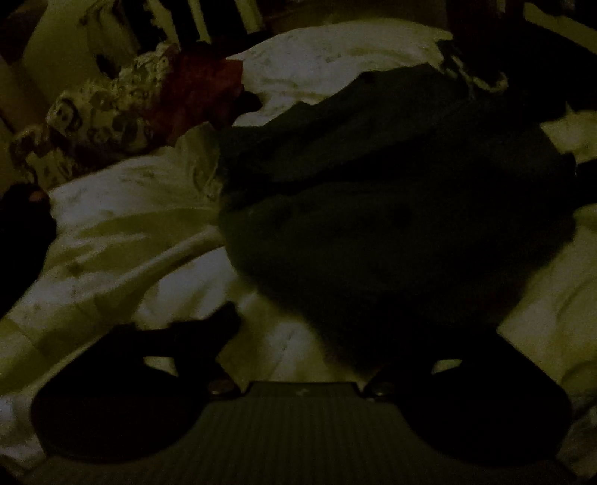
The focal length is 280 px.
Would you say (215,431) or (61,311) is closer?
(215,431)

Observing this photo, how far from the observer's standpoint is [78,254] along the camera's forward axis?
0.648 ft

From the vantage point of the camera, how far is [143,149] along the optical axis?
0.50 metres

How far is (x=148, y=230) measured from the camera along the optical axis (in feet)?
0.84

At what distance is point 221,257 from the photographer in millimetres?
224

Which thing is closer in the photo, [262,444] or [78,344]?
[262,444]

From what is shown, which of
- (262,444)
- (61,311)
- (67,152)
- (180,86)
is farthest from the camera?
(180,86)

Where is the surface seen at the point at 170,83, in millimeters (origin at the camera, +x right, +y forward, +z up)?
(-305, 542, 388)

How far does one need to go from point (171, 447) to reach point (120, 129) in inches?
22.98

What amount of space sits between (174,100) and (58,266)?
51.5 centimetres

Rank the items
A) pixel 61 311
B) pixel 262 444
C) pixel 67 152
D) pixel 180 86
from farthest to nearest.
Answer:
pixel 180 86 > pixel 67 152 > pixel 61 311 > pixel 262 444

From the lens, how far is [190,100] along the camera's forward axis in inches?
21.67

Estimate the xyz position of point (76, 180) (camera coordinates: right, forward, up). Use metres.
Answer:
(-0.324, 0.307, 0.094)

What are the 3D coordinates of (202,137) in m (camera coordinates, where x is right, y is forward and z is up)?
(-0.148, 0.398, 0.168)

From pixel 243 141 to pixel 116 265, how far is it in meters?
0.27

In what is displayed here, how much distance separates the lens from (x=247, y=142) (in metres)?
0.40

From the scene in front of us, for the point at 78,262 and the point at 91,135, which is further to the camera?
the point at 91,135

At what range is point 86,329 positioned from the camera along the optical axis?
0.545ft

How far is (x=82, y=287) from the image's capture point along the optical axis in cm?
17.7

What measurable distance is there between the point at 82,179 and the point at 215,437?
1.374ft

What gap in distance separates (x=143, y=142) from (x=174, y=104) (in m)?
0.13

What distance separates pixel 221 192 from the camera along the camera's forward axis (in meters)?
0.37

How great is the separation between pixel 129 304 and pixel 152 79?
0.60 metres
